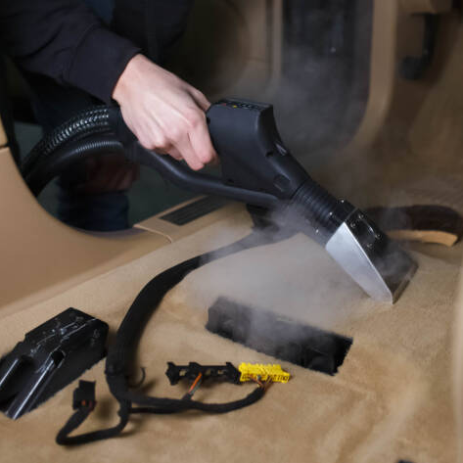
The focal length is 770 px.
distance from the black hose @ 68,160 to the steam nozzle tube @ 355,243 is roughly 15.1 inches
The black cable @ 132,341 and the black plastic handle @ 237,157 sit about 8.1 inches from each other.
Measured from the camera, the steam nozzle tube is 29.2 inches away.
The black plastic handle appears at a camera distance of 30.2 inches.
